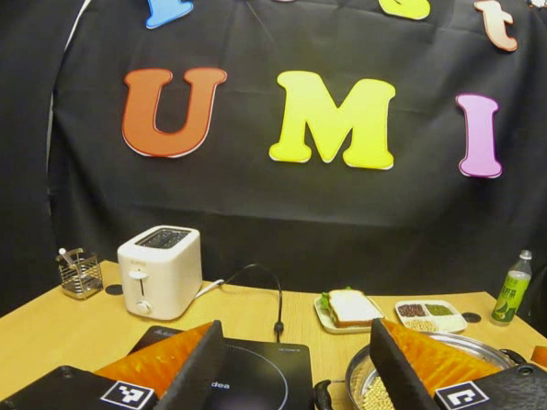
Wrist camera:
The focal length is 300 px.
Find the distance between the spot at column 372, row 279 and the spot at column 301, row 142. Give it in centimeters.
50.1 centimeters

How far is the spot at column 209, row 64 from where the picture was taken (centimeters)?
77.8 centimeters

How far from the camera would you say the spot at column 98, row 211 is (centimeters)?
81.2 centimeters

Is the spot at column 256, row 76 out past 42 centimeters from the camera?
Yes

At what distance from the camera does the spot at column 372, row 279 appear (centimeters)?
82.0 centimeters

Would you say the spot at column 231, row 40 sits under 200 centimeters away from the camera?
Yes

